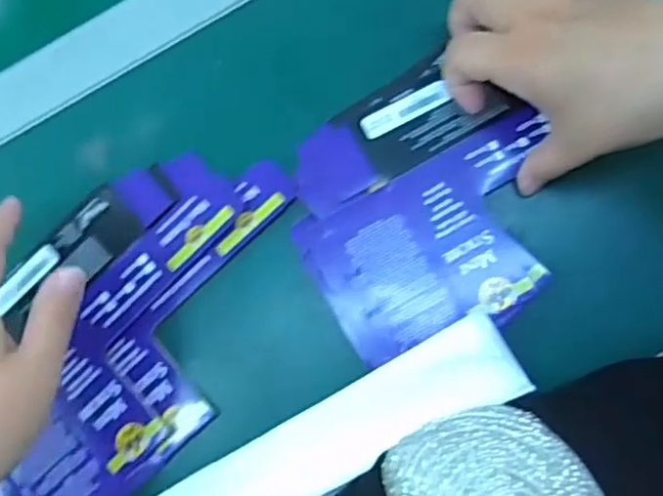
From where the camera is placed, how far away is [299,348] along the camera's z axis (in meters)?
0.39

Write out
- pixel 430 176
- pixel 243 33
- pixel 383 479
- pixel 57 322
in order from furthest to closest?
1. pixel 243 33
2. pixel 430 176
3. pixel 57 322
4. pixel 383 479

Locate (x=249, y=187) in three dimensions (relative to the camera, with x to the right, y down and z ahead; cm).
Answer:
(-4.7, -3.5, 40.0)

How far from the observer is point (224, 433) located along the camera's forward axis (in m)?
0.39

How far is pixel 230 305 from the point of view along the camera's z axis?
15.72 inches

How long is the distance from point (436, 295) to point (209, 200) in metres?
0.14

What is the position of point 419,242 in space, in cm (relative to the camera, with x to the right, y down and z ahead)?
(4.8, -0.3, 37.7)

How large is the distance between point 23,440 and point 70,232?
13.9cm

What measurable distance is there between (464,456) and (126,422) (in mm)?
203

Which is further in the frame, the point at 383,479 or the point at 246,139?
the point at 246,139

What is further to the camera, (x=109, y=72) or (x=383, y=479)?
(x=109, y=72)

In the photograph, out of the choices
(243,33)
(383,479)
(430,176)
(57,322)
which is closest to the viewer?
(383,479)

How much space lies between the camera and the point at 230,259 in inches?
15.66

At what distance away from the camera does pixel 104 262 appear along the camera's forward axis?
40.2 centimetres

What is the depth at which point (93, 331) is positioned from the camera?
1.309 ft

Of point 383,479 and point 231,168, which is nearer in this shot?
point 383,479

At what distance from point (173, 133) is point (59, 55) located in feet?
0.30

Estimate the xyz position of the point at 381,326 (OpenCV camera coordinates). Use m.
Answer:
(0.027, 0.042, 0.371)

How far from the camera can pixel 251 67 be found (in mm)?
418

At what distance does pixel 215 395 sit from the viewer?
39.6 centimetres

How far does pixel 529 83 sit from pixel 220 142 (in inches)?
7.02

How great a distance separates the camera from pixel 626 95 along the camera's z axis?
0.31 m

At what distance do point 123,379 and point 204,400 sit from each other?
0.157 ft
